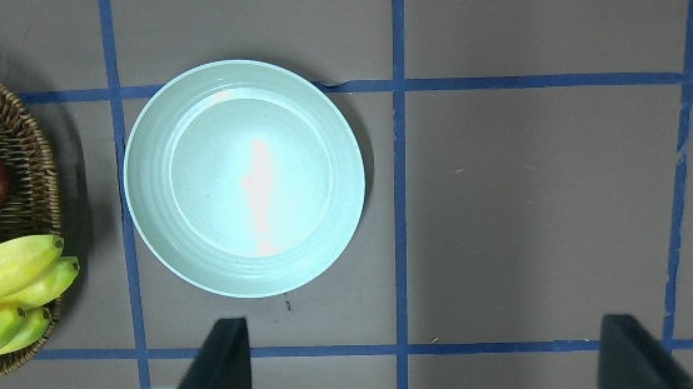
the pale mint-green plate @ [244, 184] horizontal side vs hand:
left
end effector to the pale mint-green plate @ [244, 184] axial:
34cm
